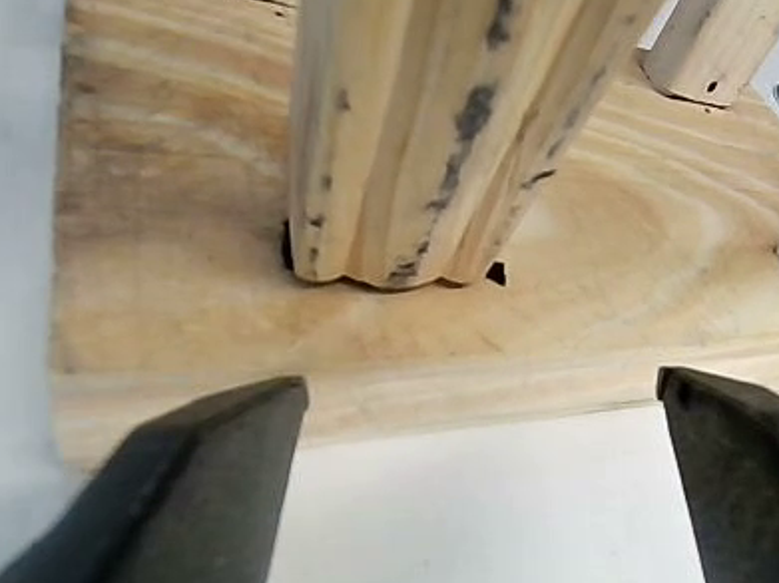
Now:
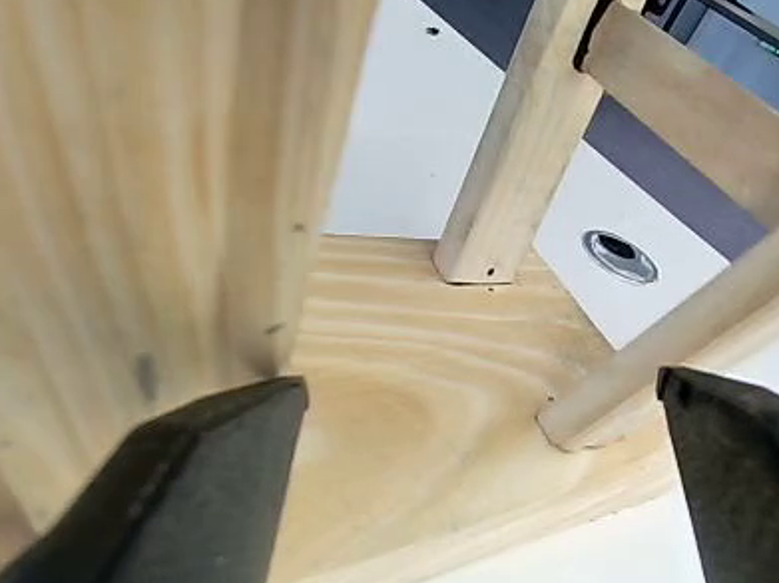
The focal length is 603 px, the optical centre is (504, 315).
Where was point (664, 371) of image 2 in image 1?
on the gripper
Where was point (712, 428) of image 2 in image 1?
on the gripper
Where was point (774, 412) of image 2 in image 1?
on the gripper
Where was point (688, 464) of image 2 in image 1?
on the gripper
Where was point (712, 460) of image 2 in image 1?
on the gripper
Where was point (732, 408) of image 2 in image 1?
on the gripper
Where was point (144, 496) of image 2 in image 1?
on the gripper
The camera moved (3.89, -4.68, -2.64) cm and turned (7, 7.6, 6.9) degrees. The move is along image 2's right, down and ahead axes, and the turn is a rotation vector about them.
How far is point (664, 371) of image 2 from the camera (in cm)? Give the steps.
Same point in image 1: it moves with the camera, so can't triangulate
Depth by eye ≈ 10.5 cm
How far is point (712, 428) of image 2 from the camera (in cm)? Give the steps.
Same point in image 1: it moves with the camera, so can't triangulate
Depth by eye ≈ 8.5 cm
